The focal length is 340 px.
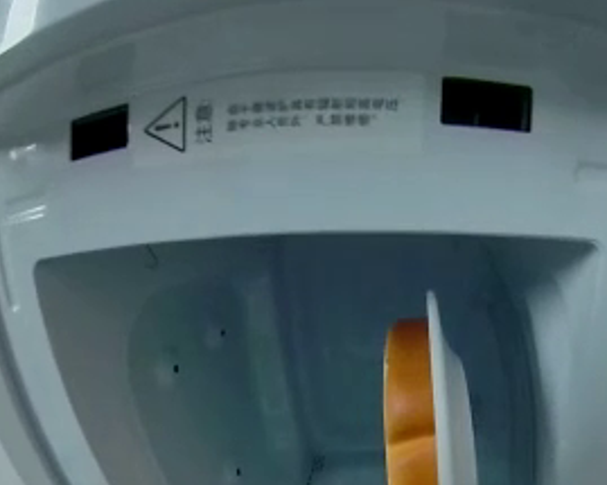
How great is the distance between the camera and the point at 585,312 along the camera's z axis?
0.236ft

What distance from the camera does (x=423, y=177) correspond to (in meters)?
0.079

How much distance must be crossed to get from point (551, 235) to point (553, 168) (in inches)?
0.69

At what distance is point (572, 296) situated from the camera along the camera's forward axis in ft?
0.249

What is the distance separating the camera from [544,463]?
0.085m

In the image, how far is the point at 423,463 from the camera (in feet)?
0.282

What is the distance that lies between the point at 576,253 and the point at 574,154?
29 millimetres

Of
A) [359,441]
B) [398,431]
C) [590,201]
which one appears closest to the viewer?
[590,201]

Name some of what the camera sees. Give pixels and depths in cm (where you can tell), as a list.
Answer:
- orange food (405, 411): 9.7 cm
- plate (452, 420)

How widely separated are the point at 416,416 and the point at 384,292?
23.2 centimetres

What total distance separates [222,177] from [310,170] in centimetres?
2.2

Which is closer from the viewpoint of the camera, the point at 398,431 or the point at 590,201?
the point at 590,201

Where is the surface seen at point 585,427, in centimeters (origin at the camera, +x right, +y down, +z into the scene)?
(8.8, 5.9, 7.3)

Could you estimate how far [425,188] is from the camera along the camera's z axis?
0.260 feet

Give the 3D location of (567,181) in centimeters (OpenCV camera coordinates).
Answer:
(6.2, -1.9, 6.8)

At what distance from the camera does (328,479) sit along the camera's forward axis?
34.1cm

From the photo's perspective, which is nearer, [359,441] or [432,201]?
[432,201]

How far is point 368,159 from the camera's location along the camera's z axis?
82 mm
